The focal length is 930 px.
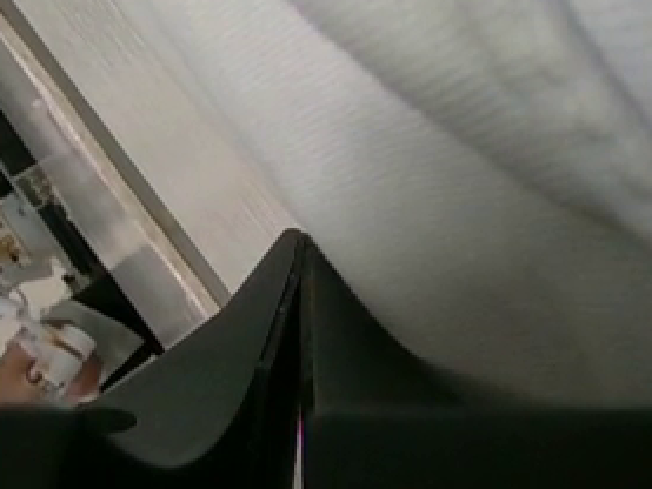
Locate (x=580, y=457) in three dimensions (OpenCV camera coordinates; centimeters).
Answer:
(0.9, 0.7, 3.3)

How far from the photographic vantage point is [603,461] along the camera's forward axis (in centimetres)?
3.3

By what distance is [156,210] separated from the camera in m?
0.324

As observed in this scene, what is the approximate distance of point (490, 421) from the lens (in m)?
0.034

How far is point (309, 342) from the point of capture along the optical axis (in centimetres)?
9.7

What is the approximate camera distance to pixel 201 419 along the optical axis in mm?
76

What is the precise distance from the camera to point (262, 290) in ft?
0.376

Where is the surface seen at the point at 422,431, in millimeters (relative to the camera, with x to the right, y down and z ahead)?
(3, 7, 34)

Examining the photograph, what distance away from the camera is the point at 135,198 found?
327 millimetres

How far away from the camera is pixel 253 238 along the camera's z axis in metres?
0.215

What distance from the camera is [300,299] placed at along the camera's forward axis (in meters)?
0.113
